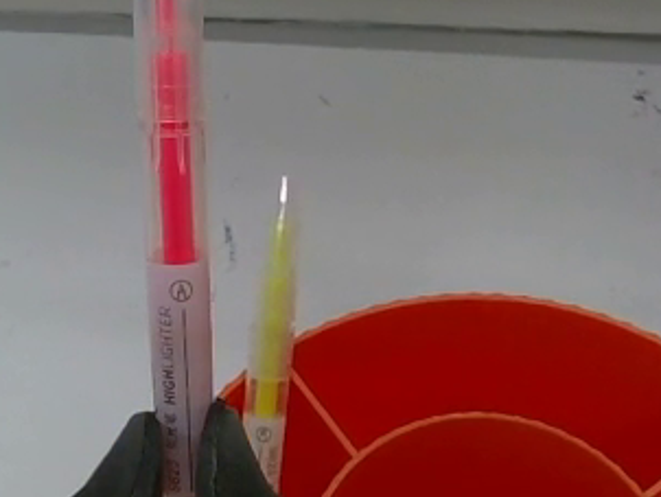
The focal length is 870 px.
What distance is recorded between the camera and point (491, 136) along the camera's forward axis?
14.58 inches

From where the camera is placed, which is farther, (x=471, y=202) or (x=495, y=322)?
(x=471, y=202)

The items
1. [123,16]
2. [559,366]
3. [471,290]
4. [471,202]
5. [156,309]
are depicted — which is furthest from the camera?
[123,16]

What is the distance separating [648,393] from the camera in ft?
0.641

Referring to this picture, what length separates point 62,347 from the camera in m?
0.325

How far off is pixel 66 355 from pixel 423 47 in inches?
8.55

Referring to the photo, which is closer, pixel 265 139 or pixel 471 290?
pixel 471 290

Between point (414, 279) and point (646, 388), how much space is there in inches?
5.51

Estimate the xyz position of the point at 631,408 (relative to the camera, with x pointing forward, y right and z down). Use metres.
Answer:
(0.197, 0.066, 0.036)

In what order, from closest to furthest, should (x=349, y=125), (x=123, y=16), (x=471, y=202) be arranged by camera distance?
(x=471, y=202) → (x=349, y=125) → (x=123, y=16)

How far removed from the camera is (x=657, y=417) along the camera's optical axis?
194mm

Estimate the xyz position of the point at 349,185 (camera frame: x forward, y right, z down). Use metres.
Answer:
(0.362, 0.007, -0.025)

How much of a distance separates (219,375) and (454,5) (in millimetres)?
220

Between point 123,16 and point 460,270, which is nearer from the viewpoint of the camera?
point 460,270

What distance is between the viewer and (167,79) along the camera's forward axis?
0.121 meters

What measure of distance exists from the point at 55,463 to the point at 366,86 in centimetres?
21.2

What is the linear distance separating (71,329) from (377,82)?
0.175 metres

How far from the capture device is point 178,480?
0.105 metres

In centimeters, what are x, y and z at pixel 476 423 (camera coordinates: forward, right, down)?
(17.0, 2.8, 3.4)

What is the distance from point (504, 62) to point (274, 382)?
0.809 feet

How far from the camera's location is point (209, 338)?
136 mm

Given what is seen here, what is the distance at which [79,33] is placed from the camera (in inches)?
17.81

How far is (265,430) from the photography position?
19.2 cm
